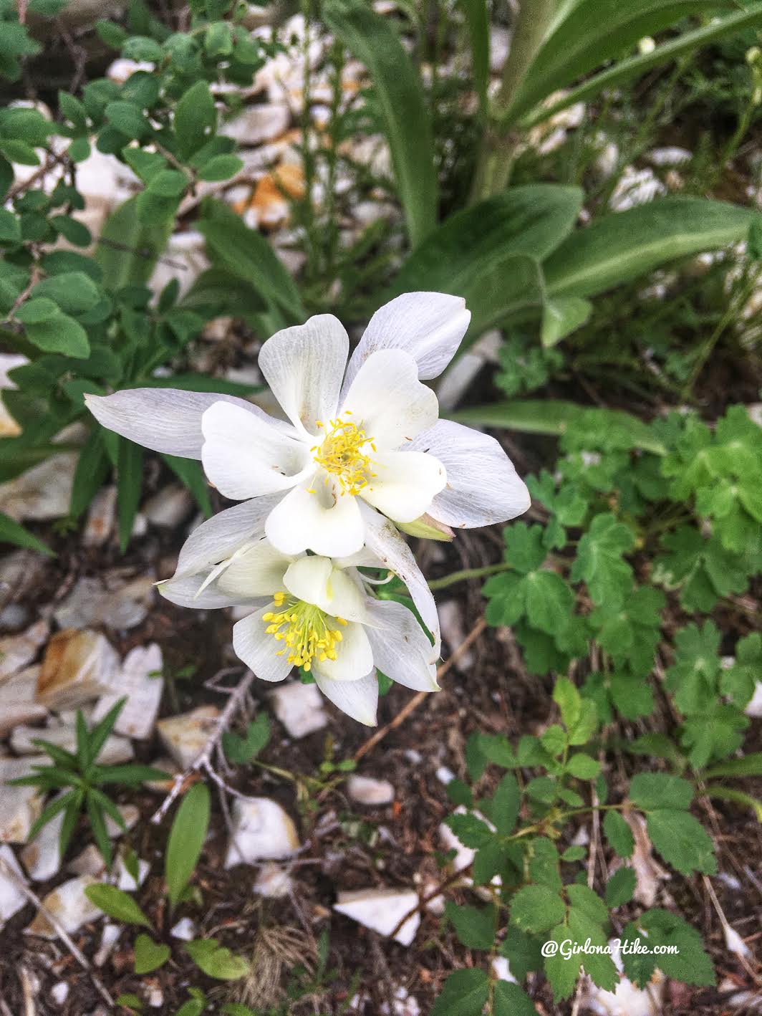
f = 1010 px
Q: depth of the green leaf at (640, 243) relative to the white columbine flower at (339, 433), how much more
I need it in mm. No need to be exact. Just the number.
A: 105
Q: How far is the yellow stamen cluster at (346, 454) from the white columbine flower at (339, 433)? I need it in mm. No need to be exact. Just the number.
A: 5
Q: What distance is the yellow stamen cluster at (346, 454) from the camera at? I need it in mm. No need to be exact. Just the number.
A: 158
